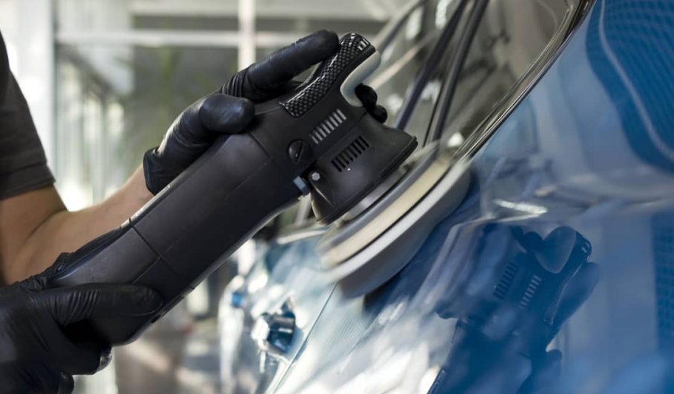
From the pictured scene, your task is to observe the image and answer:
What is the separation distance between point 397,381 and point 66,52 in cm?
580

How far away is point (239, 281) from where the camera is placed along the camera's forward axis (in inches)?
105

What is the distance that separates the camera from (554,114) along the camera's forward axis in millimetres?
638

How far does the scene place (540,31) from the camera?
888mm

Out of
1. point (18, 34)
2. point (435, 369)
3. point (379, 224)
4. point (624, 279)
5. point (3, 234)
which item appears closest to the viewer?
point (624, 279)

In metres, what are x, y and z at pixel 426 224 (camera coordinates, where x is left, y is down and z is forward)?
(-0.08, 0.02, 0.73)

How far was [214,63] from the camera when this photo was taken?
5981mm

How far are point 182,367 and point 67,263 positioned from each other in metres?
5.22

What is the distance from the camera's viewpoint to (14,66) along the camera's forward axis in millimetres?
5857

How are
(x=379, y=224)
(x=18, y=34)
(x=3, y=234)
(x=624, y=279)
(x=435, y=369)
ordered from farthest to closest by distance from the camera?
(x=18, y=34) > (x=3, y=234) > (x=379, y=224) > (x=435, y=369) > (x=624, y=279)

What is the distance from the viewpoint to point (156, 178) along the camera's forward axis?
3.32 feet

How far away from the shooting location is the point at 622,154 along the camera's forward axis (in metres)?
0.57

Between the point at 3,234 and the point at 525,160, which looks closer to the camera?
the point at 525,160

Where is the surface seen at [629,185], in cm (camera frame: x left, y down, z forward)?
(-20, -1, 55)

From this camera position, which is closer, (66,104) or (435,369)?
(435,369)

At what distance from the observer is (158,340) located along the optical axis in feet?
19.9

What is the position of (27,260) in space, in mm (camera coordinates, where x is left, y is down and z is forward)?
(510, 105, 1386)

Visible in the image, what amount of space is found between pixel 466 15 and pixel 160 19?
504 cm

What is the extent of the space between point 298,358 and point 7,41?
5.65 meters

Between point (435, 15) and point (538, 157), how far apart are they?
1060 millimetres

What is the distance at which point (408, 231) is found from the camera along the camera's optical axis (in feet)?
2.39

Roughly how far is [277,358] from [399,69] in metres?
0.81
